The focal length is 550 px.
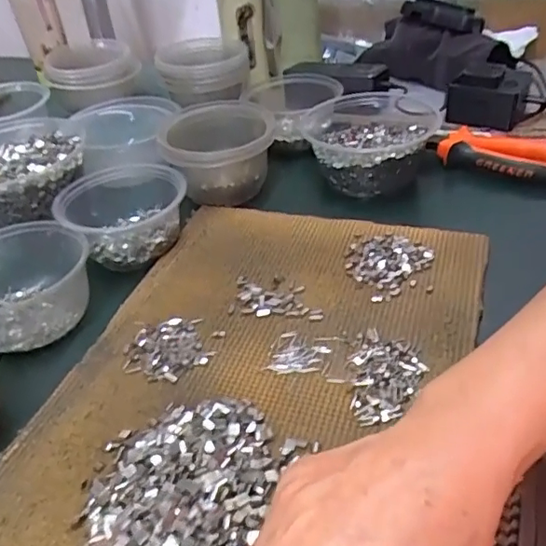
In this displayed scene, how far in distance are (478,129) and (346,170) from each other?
0.179 metres

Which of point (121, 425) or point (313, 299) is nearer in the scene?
point (121, 425)

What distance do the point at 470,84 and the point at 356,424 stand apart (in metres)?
0.433

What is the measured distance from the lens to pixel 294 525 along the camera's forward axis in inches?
8.15

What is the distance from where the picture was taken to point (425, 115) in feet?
1.871

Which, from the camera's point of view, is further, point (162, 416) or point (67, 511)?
point (162, 416)

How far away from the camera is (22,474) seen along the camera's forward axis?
0.328 metres

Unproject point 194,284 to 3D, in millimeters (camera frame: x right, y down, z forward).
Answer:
(-66, 10, 456)

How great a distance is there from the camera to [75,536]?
28.9cm

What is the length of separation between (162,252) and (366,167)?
0.204 m

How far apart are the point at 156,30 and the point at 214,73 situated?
1.277ft

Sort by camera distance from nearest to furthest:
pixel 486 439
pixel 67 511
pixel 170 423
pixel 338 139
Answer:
pixel 486 439, pixel 67 511, pixel 170 423, pixel 338 139

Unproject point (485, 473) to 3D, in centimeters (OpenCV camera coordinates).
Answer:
(8.1, 7.7, 20.8)

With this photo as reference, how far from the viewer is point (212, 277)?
463mm

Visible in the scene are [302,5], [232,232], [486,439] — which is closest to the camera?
[486,439]

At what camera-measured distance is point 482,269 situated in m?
0.424

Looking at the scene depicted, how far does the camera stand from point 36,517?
0.304 m

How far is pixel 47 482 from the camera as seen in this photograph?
323 mm

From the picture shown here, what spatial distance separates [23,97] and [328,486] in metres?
0.674

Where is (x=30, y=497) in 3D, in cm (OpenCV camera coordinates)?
(-14.0, 13.0, 31.6)

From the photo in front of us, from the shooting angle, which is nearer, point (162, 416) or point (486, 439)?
point (486, 439)

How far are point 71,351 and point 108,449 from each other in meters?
0.128

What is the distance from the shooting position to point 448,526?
0.643ft
